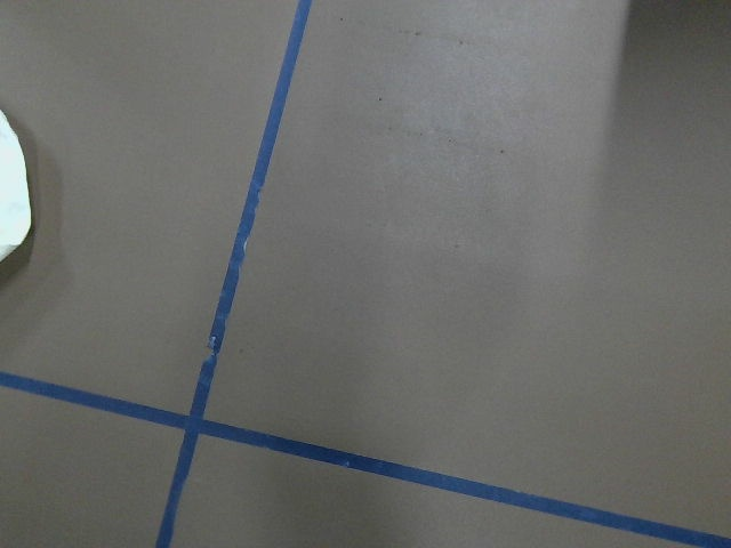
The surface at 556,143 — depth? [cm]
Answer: 39.4
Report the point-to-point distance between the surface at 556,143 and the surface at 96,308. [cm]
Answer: 36.2
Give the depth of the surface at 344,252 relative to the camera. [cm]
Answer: 38.8
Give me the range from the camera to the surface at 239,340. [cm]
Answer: 38.2
